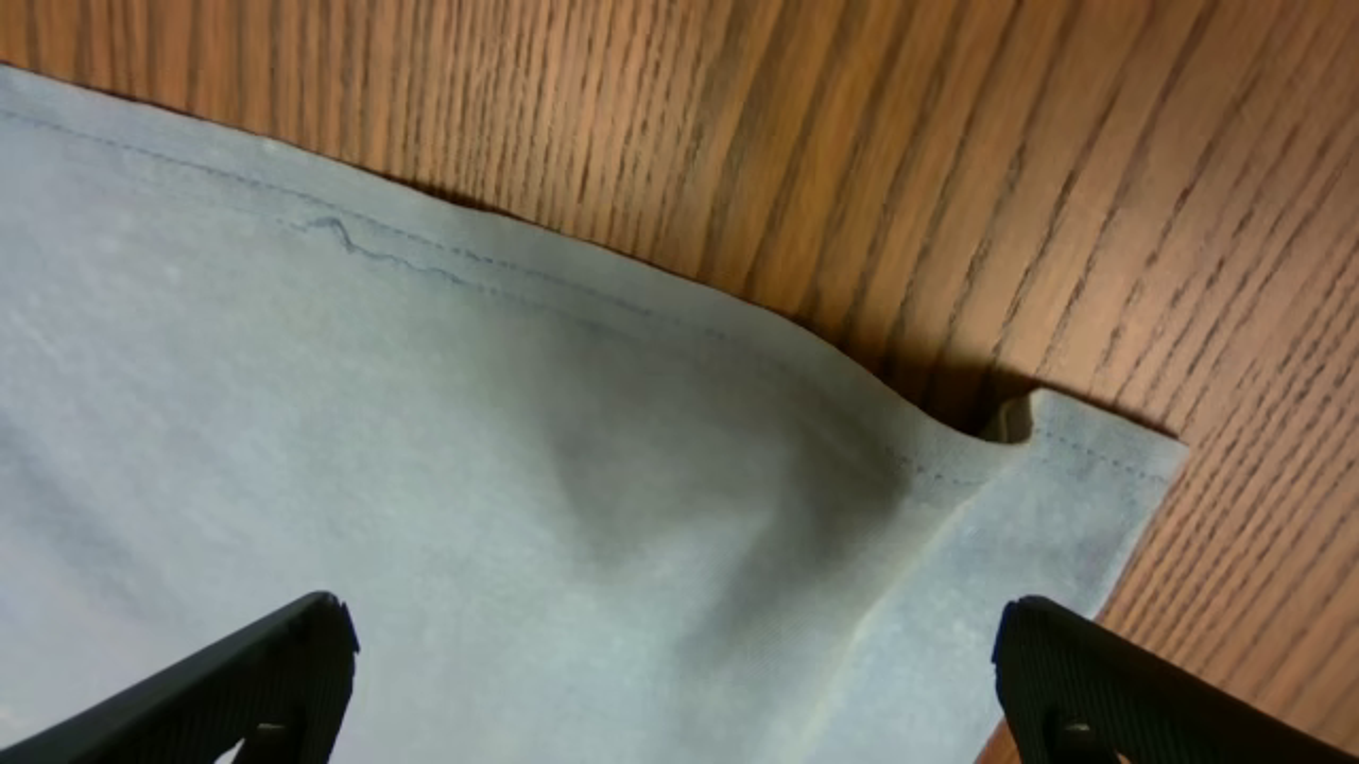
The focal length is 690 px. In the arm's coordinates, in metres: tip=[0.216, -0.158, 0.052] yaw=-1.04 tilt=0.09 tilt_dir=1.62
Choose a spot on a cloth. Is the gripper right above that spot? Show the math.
Cloth: at (676, 559)
Spot straight below the gripper: (697, 432)
Gap right in the picture ≈ -0.004 m
Gap up in the picture ≈ -0.033 m
Picture right, in the arm's axes = (cos(yaw), sin(yaw)) = (cos(-1.04), sin(-1.04)) = (0.506, -0.862)
Picture up, in the arm's axes = (-sin(yaw), cos(yaw)) = (0.862, 0.506)
Move = gap right × picture right + gap up × picture up = -0.004 × (0.506, -0.862) + (-0.033) × (0.862, 0.506) = (-0.030, -0.013) m
Goal = tip + move = (0.216, -0.158) + (-0.030, -0.013) = (0.186, -0.171) m
Distance to move = √((-0.030)² + (-0.013)²) = 0.033 m
Lined up (within 0.02 m)? 0.033 ≥ 0.02, so no
